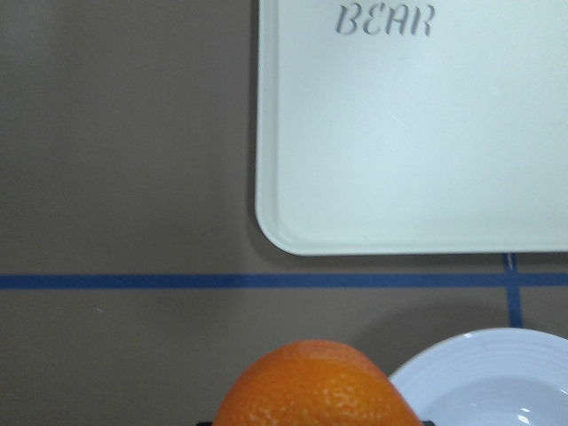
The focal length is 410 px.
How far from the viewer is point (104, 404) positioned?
0.868 ft

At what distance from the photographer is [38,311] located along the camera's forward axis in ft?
0.900

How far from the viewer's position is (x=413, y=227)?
0.983 ft

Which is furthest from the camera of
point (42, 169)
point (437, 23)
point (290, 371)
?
point (437, 23)

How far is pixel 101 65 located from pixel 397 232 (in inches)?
10.08

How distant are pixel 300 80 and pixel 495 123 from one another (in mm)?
157

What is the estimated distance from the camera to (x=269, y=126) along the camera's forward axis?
0.308 m

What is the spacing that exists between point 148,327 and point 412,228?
19.6cm

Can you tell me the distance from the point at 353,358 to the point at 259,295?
13.0 centimetres

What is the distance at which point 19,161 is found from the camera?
0.969 feet

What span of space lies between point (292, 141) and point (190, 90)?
8.7cm

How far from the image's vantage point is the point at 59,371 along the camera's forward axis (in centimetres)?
26.7

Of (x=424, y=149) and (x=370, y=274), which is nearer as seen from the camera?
(x=370, y=274)

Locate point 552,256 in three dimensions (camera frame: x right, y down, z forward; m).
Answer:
(0.198, 0.031, 0.304)

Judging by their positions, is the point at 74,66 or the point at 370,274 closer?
the point at 370,274

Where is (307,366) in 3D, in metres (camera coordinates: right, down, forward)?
(0.008, 0.056, 0.151)

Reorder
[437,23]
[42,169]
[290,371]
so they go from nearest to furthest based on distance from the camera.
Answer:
[290,371] → [42,169] → [437,23]

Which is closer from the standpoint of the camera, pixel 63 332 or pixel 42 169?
pixel 63 332

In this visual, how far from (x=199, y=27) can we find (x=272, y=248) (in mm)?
185

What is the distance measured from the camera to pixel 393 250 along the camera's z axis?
28.6 centimetres

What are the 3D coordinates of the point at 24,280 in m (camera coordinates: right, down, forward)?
(-0.175, 0.044, 0.278)

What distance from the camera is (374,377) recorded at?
6.10 inches

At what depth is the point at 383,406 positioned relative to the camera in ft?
0.473
